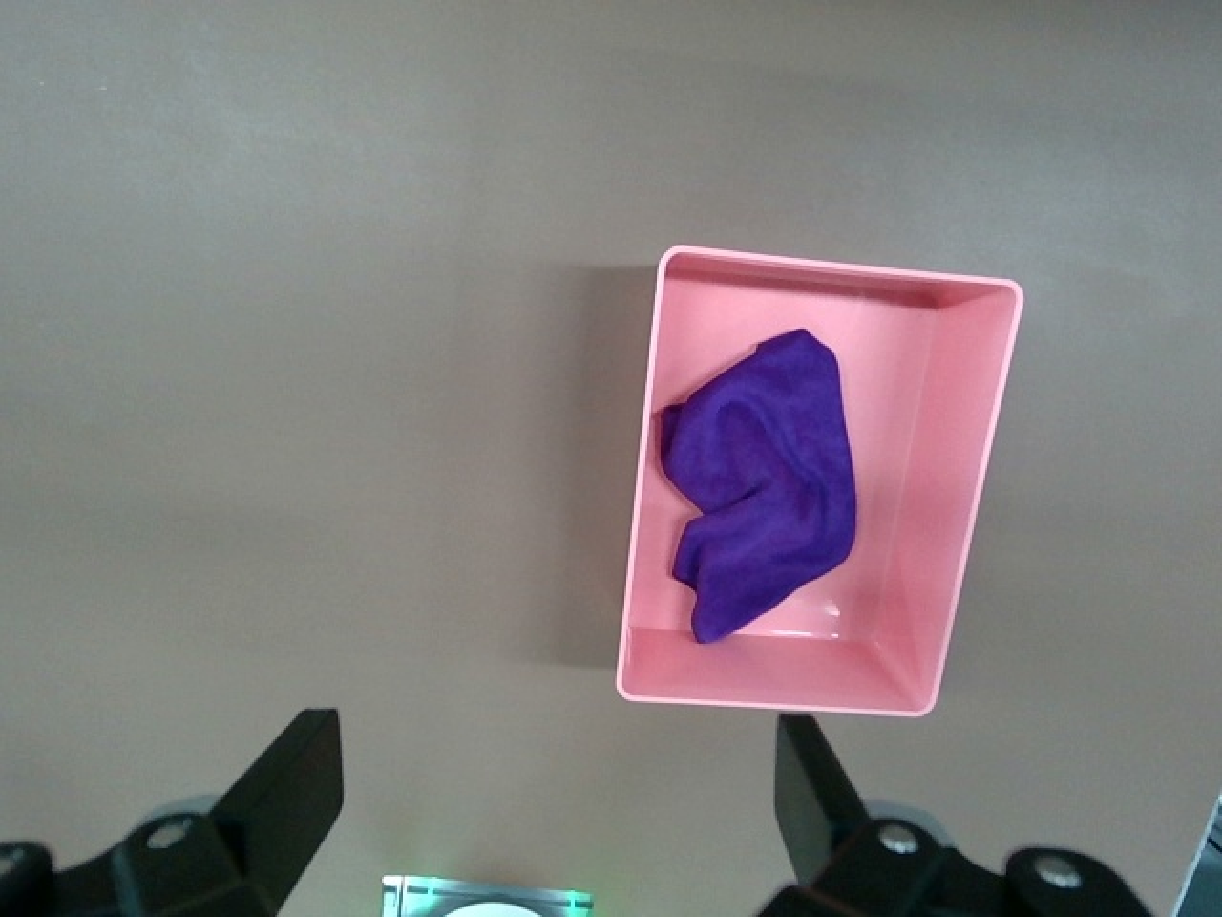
**The cloth seen at (762, 484) — how wide is it in reality? Round it. Spell it out.**
Fourteen centimetres.

**what length is the cloth seen at (762, 484)
Round it. Spell it out.**
Twenty-one centimetres.

**For this image, determine the depth of the pink bin seen at (821, 677). Round it. Spell it out.**
Fifty-eight centimetres.

